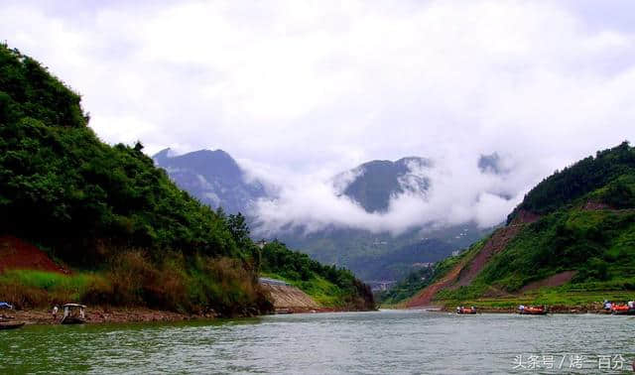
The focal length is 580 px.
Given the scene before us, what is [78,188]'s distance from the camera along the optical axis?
71688mm

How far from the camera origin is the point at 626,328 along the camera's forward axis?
182ft

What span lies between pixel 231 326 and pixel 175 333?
1483 cm

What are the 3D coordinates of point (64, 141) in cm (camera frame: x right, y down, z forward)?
(-3341, -610, 7625)

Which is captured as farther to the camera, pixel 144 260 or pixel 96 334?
pixel 144 260

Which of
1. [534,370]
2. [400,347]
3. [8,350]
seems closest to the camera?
[534,370]

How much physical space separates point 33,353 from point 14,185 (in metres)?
36.6

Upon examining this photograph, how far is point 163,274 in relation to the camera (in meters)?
77.4

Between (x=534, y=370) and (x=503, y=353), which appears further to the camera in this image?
(x=503, y=353)

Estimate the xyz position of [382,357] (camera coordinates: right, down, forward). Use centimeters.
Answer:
(388, 1016, 3441)

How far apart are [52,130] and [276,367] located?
5851 cm

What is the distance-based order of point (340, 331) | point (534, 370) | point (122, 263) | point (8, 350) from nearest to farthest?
point (534, 370) → point (8, 350) → point (340, 331) → point (122, 263)

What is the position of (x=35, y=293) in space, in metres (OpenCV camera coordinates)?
(-29.24, 10.94, 59.69)

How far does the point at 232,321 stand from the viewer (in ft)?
254

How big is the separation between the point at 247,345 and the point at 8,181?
3892cm

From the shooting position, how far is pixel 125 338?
43469 mm

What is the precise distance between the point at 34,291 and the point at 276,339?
1135 inches

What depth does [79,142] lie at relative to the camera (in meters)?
79.6

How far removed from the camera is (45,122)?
79125 millimetres

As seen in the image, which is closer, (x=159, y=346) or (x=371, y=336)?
(x=159, y=346)

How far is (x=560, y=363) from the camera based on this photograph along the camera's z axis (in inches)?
1164

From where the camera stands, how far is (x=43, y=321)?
5669cm

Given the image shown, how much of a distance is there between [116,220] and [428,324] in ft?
140
